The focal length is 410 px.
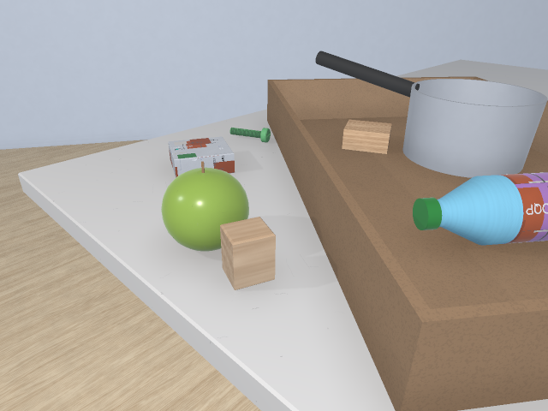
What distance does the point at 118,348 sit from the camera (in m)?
1.31

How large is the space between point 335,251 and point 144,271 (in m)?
0.17

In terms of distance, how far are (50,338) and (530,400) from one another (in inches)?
57.28

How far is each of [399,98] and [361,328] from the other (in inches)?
22.93

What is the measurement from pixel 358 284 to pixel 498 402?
10.8cm

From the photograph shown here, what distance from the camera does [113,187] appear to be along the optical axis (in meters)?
0.50

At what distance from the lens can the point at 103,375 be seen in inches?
48.14

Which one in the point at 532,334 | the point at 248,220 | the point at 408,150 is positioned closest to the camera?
the point at 532,334

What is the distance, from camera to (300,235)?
40.9cm

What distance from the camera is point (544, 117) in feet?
2.00

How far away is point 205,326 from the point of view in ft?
0.98

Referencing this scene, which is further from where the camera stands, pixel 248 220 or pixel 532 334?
pixel 248 220

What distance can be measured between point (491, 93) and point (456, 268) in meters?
0.39

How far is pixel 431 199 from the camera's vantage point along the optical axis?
371 mm

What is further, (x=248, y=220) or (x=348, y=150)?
(x=348, y=150)

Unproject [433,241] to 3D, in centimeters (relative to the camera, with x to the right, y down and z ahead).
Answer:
(15.6, 3.5, 39.8)

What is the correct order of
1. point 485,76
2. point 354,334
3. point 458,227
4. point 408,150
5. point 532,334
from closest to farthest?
point 532,334 → point 354,334 → point 458,227 → point 408,150 → point 485,76

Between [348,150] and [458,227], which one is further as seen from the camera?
[348,150]

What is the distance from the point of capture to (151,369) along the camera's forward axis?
1.24 metres

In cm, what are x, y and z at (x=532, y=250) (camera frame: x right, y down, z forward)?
(24.5, 4.3, 38.6)

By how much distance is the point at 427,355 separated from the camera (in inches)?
8.40

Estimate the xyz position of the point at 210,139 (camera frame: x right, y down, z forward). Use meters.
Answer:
(-0.091, -0.093, 0.577)

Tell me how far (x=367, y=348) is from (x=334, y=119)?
21.64 inches
